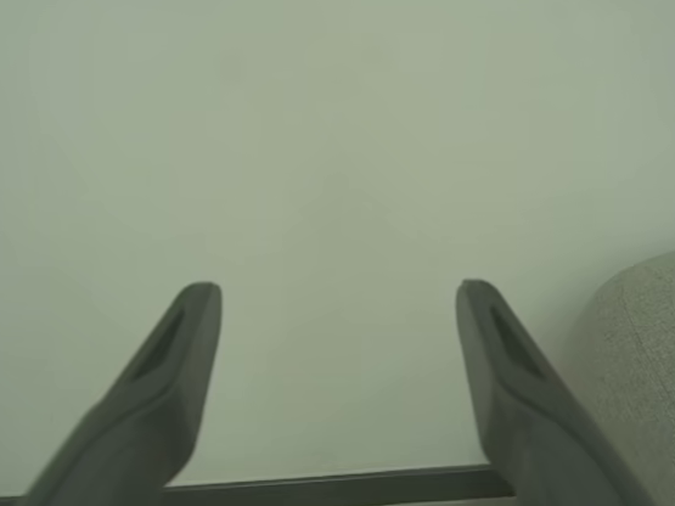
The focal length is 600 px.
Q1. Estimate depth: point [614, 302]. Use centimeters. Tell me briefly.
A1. In camera coordinates, point [614, 302] has a depth of 37.6 centimeters.

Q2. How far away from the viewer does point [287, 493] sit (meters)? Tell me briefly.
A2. Seen from the camera, point [287, 493] lies at a depth of 0.632 meters.

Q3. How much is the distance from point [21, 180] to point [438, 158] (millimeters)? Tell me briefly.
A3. The distance of point [21, 180] from point [438, 158] is about 332 millimeters.

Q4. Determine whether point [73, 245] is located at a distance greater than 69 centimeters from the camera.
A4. No.

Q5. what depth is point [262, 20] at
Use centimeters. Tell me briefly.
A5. The z-distance from the camera to point [262, 20] is 40.5 centimeters.

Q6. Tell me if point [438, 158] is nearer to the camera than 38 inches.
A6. Yes.

